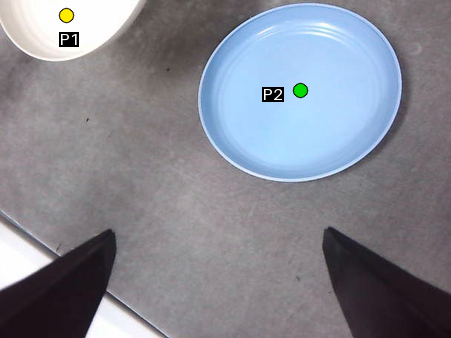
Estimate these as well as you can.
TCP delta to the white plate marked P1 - Left: 0.165 m, up: 0.085 m and forward: 0.289 m
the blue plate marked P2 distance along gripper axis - 0.256 m
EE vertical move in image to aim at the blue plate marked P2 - Up
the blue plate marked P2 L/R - Right
